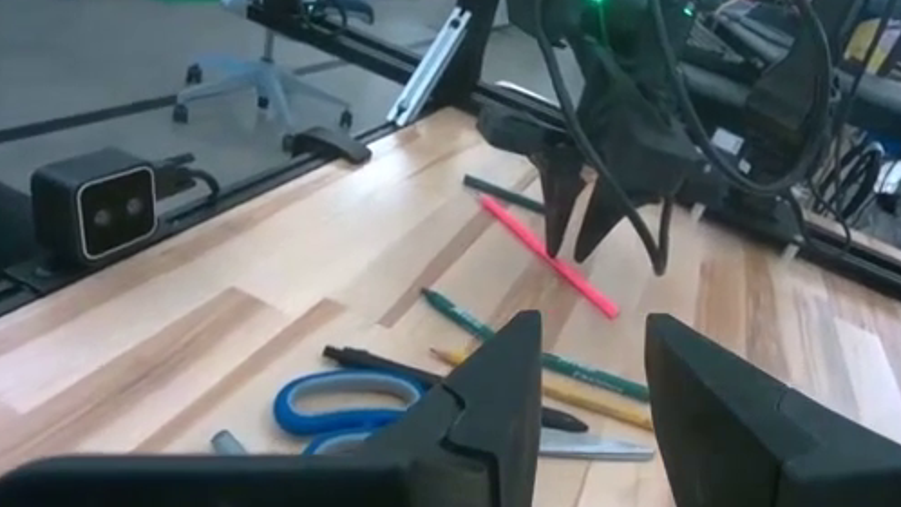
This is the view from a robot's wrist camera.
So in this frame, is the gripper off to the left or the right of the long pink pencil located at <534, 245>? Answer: right
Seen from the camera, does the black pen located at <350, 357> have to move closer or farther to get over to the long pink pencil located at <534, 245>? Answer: farther
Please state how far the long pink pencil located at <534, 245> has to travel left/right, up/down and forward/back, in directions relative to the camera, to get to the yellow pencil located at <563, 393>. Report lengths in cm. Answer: 1.8 right, then 8.3 down, then 14.0 back
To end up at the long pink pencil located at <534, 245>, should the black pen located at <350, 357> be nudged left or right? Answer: right
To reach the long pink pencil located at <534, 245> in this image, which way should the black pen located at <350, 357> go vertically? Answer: up
